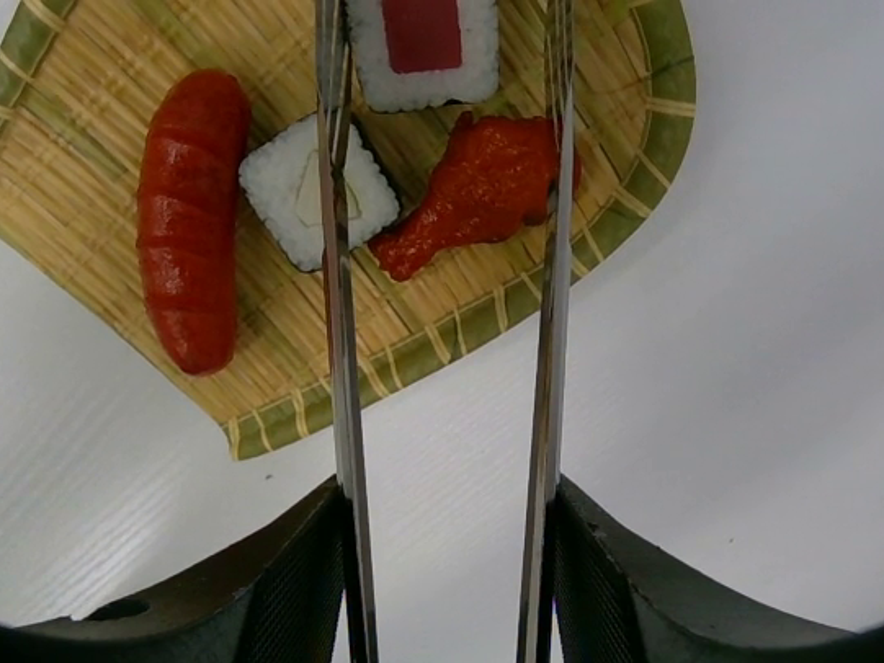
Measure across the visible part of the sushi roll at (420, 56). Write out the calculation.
Real span ≈ 4.1 cm
Opposite edges: (355, 56), (497, 56)
Span in the image = 497 - 355 = 142 px
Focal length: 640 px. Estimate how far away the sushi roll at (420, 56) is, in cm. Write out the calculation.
Depth = focal length × real span / span in the image = 640 × 4.1 / 142 = 18.5 cm
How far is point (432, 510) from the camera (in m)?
0.30
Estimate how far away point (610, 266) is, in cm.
24.6
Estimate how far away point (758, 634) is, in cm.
6.2
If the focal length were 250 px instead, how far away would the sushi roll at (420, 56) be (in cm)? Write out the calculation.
Depth = focal length × real span / span in the image = 250 × 4.1 / 142 = 7.2 cm
